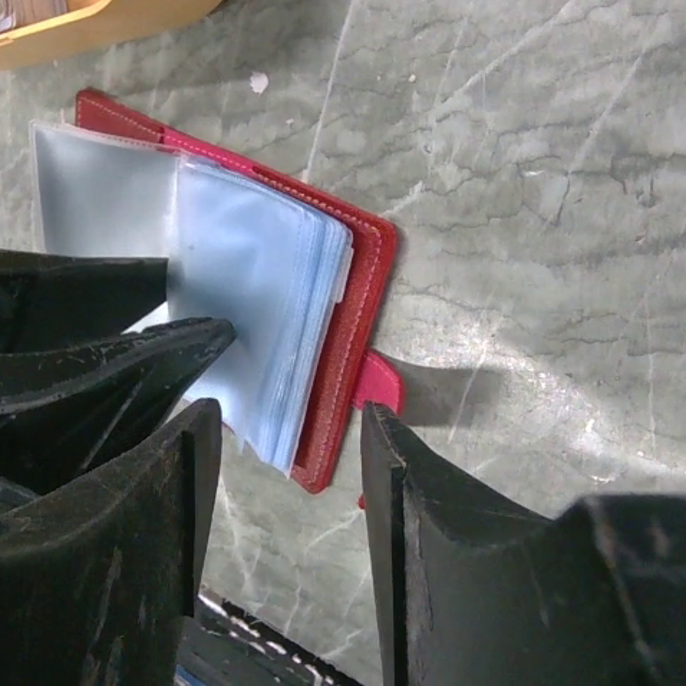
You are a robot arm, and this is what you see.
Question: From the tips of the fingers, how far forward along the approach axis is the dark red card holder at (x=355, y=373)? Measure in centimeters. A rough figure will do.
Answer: 4 centimeters.

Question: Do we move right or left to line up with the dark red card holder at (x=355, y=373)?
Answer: Right.

